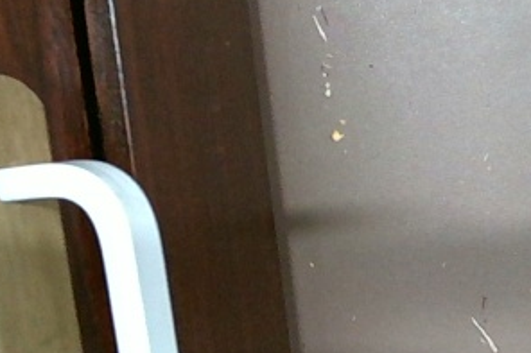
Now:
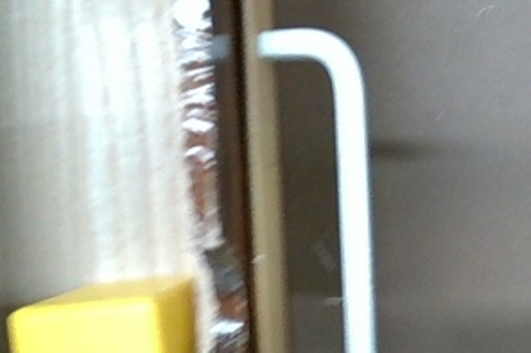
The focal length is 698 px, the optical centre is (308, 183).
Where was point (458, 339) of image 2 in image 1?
out of view
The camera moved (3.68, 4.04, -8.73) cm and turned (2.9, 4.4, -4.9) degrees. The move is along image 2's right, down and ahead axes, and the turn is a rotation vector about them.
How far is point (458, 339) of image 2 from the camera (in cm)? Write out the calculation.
Match in image 1: out of view, so can't triangulate
Estimated depth ≈ 35.1 cm
